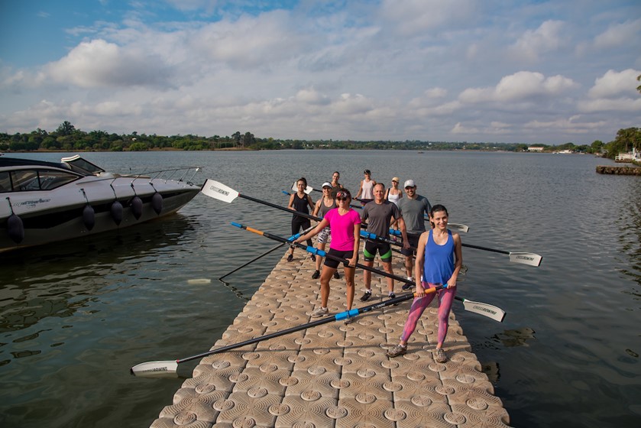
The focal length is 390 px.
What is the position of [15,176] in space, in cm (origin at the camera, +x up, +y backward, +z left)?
(122, -1276, 1005)

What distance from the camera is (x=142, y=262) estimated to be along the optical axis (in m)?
12.1

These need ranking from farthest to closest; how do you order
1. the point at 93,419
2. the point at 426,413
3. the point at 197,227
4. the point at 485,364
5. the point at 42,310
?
1. the point at 197,227
2. the point at 42,310
3. the point at 485,364
4. the point at 93,419
5. the point at 426,413

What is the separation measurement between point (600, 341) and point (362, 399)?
18.1 feet

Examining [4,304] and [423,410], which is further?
[4,304]

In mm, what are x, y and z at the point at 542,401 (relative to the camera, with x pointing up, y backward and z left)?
(-2627, -5422, -3114)

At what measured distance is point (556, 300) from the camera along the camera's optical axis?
9.15m

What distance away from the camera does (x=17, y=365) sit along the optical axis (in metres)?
6.38

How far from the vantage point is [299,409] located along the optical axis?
4.28 metres

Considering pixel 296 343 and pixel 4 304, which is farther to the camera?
pixel 4 304

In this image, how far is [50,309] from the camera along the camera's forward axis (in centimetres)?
863

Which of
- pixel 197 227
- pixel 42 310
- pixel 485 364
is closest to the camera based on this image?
pixel 485 364

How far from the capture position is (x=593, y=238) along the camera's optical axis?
15547mm

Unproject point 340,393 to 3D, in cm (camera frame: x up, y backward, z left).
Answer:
(-212, -459, -24)

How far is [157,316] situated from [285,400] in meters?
4.73

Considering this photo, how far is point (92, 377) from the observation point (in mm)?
6008

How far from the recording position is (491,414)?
13.8 feet

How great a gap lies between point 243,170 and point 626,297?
4967 cm

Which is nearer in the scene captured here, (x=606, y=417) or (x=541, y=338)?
(x=606, y=417)

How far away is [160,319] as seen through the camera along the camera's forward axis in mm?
7957

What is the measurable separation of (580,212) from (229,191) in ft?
70.2

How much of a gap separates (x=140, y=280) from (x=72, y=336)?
121 inches

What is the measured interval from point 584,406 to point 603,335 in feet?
9.28
